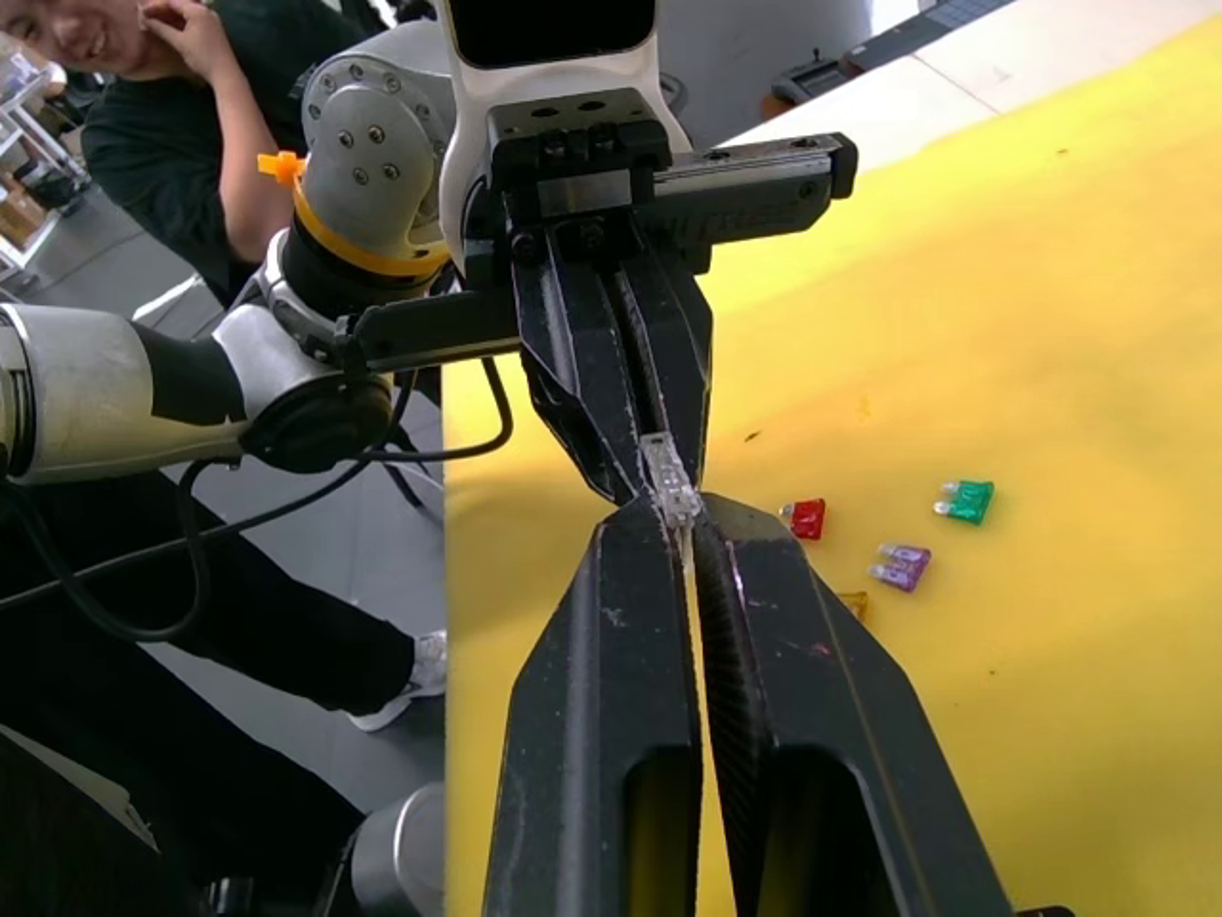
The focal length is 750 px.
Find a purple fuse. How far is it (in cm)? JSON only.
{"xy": [905, 564], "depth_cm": 27.7}
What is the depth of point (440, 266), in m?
0.275
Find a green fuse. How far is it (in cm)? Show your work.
Pixel: (969, 501)
Edge pixels: (944, 492), (988, 505)
Apparent size = sqrt((988 - 944)**2 + (505 - 492)**2) = 46 px
True size ~ 1.8 cm
Depth = focal length * true size / apparent size = 750 * 1.8 / 46 = 29.3 cm
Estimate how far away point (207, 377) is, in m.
0.295
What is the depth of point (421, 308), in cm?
16.3
